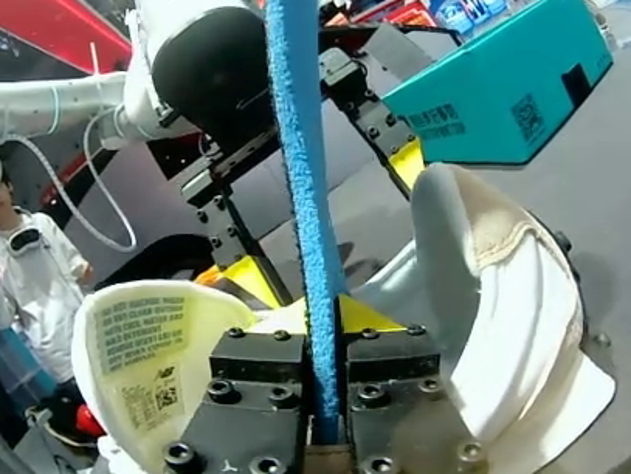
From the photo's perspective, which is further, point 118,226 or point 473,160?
point 118,226

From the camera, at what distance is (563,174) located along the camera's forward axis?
237 millimetres

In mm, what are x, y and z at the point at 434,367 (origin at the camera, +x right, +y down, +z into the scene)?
(31, 36, 80)

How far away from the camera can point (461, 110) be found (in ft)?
1.14

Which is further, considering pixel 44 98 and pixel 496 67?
pixel 44 98

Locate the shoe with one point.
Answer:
(503, 271)

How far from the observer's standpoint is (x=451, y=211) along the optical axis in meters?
0.10

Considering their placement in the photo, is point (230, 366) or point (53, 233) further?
point (53, 233)

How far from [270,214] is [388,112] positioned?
2.46m

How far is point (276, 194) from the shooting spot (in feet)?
8.37

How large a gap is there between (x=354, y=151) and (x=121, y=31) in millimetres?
5915

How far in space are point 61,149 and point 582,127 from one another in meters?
7.07

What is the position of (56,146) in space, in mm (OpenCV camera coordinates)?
(-5082, -1498, 4773)

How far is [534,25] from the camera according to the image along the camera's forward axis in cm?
26.5

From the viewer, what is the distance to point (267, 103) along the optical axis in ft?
0.59

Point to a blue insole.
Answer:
(296, 56)

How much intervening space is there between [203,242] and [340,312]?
8.547ft

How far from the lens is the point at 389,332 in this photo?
90 millimetres

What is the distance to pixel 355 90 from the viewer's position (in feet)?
0.56
